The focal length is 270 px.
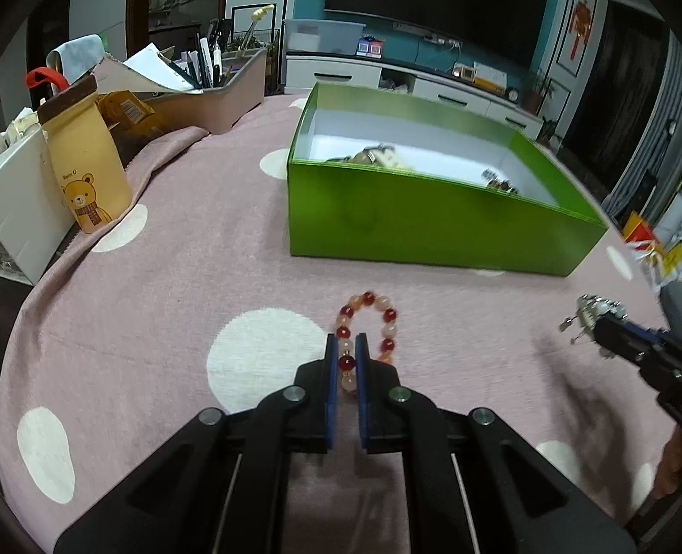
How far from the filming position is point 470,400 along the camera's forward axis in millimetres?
135

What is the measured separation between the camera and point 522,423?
4.91 inches

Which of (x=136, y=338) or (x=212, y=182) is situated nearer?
(x=136, y=338)

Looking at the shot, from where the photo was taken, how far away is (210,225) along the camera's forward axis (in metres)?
0.195

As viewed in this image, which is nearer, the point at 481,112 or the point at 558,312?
the point at 558,312

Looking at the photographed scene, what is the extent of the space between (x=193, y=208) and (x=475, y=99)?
6.700ft

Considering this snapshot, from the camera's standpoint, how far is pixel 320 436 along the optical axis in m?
0.067

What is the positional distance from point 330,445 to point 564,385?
189mm

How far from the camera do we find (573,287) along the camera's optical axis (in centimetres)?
20.5

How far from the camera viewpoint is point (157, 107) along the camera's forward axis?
0.232m

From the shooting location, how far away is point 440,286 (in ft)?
0.607

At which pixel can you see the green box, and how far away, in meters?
(433, 222), 0.159 meters

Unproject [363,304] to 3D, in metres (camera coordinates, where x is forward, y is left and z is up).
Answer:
(0.169, -0.014, -0.017)

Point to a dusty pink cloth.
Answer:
(203, 266)

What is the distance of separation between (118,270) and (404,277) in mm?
217

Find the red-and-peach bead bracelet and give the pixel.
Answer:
(367, 328)

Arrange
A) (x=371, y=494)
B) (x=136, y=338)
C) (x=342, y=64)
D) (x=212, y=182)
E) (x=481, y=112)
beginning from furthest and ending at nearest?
(x=481, y=112) > (x=342, y=64) > (x=212, y=182) > (x=136, y=338) > (x=371, y=494)

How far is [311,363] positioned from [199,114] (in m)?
0.343

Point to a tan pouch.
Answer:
(86, 169)

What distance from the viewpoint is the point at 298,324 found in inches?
6.10

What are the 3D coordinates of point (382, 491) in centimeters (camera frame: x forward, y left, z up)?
(10.2, -2.0, -10.6)
